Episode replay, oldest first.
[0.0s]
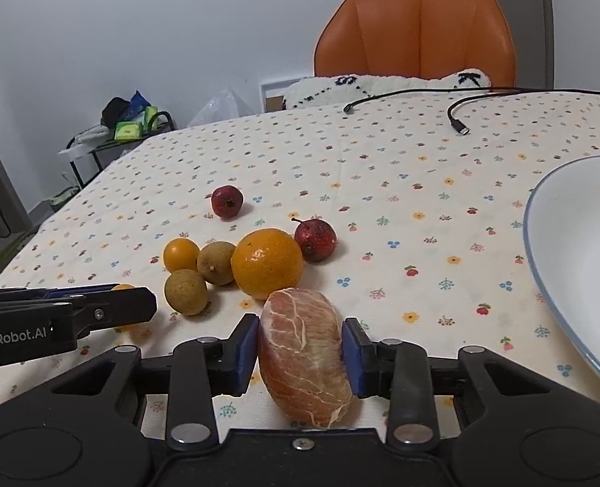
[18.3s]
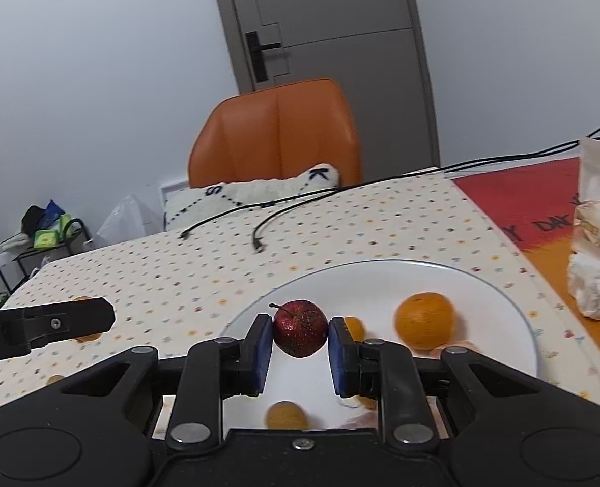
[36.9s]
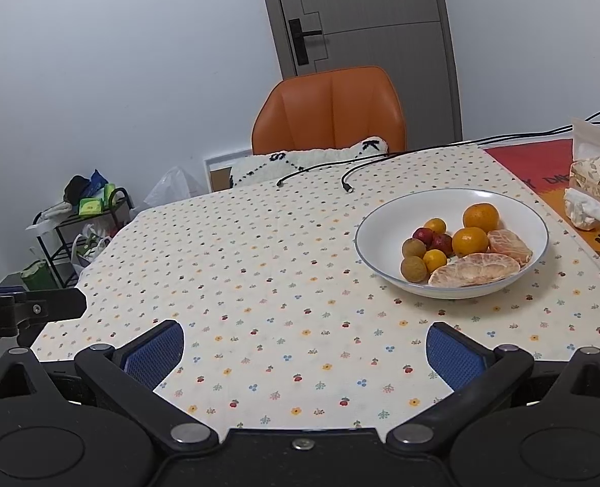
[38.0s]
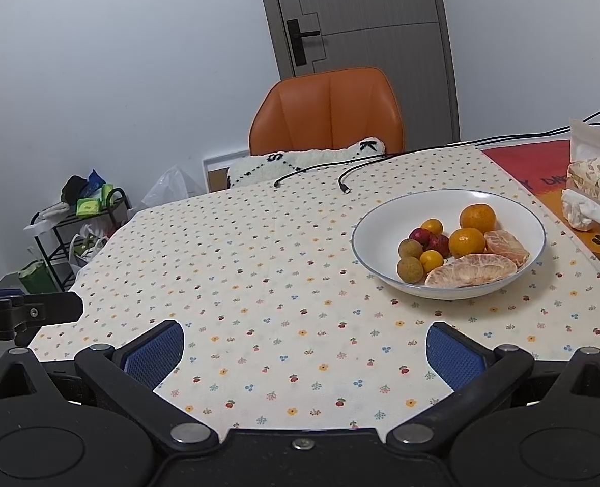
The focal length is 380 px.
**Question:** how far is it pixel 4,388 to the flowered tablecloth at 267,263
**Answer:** 0.408 metres

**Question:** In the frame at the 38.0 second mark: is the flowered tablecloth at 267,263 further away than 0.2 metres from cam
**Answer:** yep

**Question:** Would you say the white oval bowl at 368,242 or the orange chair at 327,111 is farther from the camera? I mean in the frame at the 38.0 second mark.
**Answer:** the orange chair

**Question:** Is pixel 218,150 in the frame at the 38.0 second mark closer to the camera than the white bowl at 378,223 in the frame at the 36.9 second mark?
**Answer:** nope

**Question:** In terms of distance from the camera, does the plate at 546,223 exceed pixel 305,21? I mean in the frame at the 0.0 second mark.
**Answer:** nope

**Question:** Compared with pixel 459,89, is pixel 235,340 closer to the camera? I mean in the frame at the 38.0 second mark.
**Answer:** yep

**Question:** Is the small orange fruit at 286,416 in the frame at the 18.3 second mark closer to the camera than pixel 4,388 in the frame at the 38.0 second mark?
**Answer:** nope

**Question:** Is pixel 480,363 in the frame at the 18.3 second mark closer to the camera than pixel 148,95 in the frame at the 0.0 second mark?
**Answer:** yep

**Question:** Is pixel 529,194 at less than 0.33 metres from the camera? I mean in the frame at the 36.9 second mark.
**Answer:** nope

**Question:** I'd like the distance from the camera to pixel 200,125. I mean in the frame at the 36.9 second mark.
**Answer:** 1.861 metres

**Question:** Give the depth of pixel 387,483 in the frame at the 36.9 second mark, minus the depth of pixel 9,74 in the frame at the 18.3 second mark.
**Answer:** -1.391 metres

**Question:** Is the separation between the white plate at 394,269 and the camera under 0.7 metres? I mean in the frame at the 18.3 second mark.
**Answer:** yep

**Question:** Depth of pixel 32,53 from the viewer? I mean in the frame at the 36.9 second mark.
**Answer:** 1.584 metres

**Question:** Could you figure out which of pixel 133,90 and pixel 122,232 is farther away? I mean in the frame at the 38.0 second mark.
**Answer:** pixel 133,90

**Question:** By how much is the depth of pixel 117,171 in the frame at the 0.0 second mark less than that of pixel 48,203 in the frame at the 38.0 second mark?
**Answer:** 1.571 metres

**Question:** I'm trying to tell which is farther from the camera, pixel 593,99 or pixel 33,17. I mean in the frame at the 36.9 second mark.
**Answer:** pixel 33,17

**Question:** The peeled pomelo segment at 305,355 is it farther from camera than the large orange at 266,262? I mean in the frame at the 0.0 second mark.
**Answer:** nope

